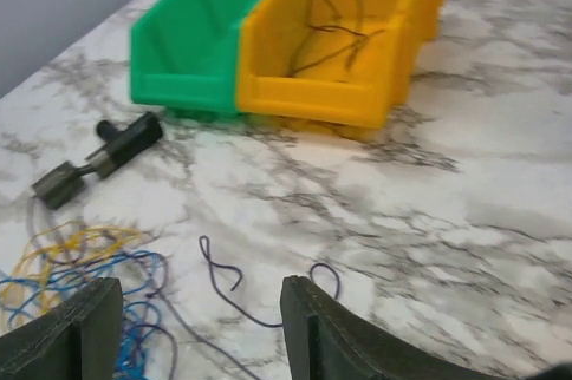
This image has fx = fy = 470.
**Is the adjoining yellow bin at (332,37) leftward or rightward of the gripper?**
right

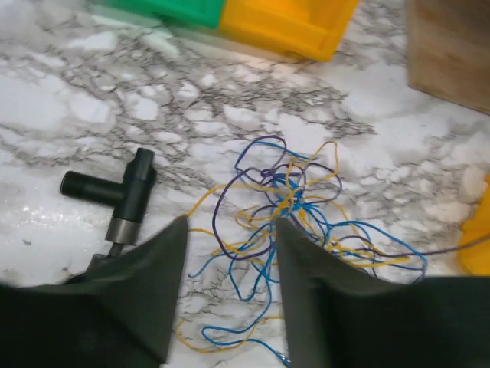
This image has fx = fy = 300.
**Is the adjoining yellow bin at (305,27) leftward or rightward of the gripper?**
right

